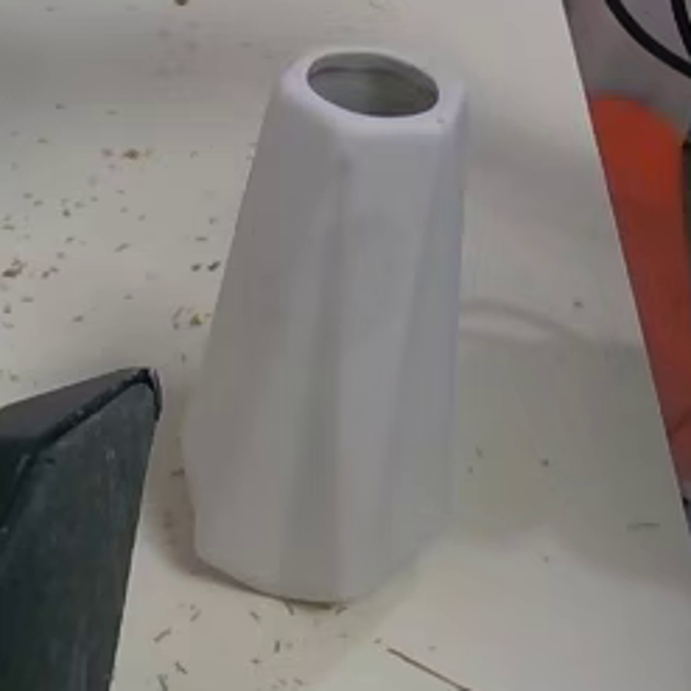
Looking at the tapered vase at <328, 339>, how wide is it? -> Roughly 5.8cm
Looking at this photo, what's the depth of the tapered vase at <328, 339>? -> Roughly 25.1cm
